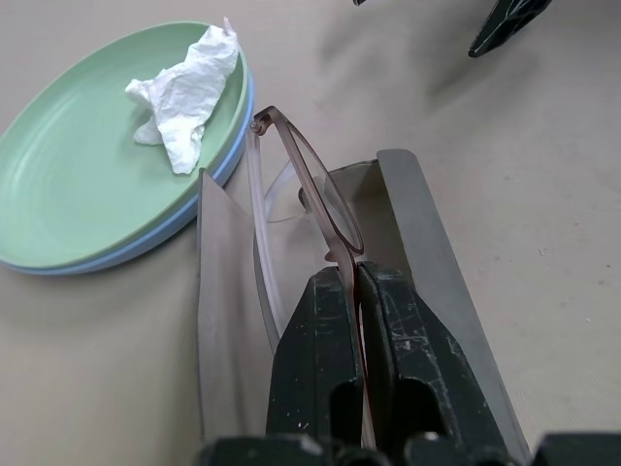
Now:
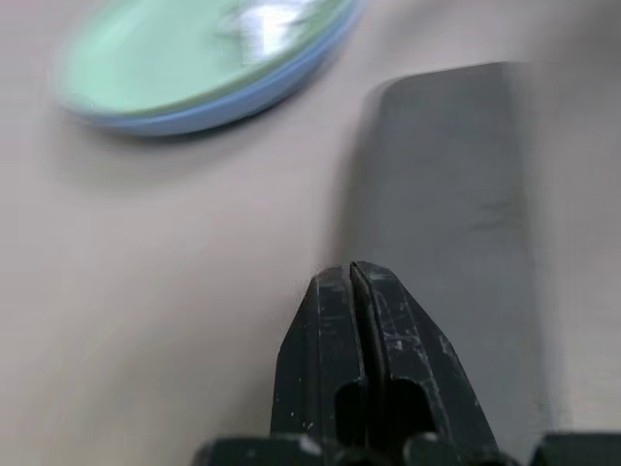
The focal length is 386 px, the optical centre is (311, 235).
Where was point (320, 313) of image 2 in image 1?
on the gripper
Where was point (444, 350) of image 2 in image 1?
on the gripper
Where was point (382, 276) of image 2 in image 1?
on the gripper
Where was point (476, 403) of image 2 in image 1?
on the gripper
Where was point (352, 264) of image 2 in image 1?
on the gripper
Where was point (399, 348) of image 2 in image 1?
on the gripper
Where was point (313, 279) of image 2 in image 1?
on the gripper
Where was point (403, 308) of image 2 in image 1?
on the gripper
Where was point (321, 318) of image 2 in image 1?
on the gripper
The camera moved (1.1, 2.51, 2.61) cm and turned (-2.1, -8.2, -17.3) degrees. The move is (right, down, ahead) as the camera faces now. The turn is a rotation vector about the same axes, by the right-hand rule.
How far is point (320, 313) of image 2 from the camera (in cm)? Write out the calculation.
In image 1: it moves with the camera, so can't triangulate
Depth by eye: about 7.3 cm
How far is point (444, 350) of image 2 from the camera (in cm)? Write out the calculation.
In image 1: it moves with the camera, so can't triangulate
Depth by eye: about 6.6 cm
